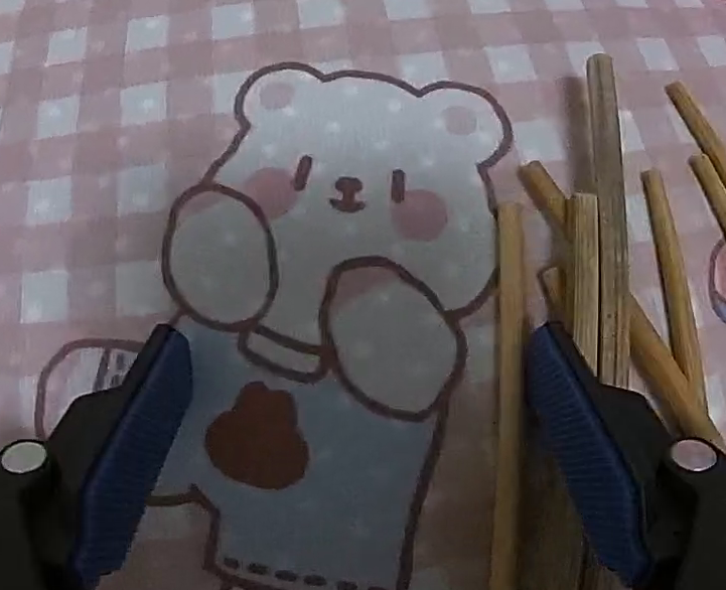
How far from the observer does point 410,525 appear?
0.120 meters

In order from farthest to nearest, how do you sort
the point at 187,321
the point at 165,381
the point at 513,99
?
1. the point at 513,99
2. the point at 187,321
3. the point at 165,381

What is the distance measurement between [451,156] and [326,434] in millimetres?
70

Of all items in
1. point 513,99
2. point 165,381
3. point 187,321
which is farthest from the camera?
point 513,99

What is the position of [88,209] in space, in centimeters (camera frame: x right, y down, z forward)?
(-6.5, -1.8, 13.6)

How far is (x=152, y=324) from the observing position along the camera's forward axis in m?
0.129

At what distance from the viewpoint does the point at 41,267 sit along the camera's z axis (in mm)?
131

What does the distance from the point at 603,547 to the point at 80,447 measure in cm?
7.6

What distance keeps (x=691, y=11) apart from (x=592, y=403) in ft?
0.475

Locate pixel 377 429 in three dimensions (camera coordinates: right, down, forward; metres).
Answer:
(0.003, 0.028, 0.125)

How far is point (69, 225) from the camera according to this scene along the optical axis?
0.134m

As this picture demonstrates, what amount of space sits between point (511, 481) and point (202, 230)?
85 mm

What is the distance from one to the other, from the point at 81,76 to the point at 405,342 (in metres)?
0.108

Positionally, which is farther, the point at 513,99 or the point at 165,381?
the point at 513,99

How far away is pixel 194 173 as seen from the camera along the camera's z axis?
0.459 feet

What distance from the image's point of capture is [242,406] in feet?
0.411

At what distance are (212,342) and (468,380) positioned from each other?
54 mm

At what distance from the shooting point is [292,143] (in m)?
0.144

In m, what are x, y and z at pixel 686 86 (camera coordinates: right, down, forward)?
(0.094, -0.056, 0.155)

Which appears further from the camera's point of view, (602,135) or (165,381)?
(602,135)

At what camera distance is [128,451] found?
88 millimetres

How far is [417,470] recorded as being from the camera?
4.86 inches

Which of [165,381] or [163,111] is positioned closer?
[165,381]
